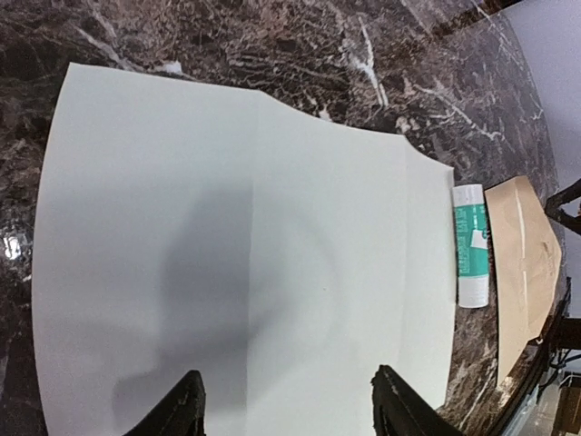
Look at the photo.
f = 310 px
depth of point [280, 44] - 14.4 centimetres.
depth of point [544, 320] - 29.3 centimetres.
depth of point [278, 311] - 13.0 centimetres.
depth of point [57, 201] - 9.0 centimetres.
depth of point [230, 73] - 12.8 centimetres.
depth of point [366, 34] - 18.1 centimetres.
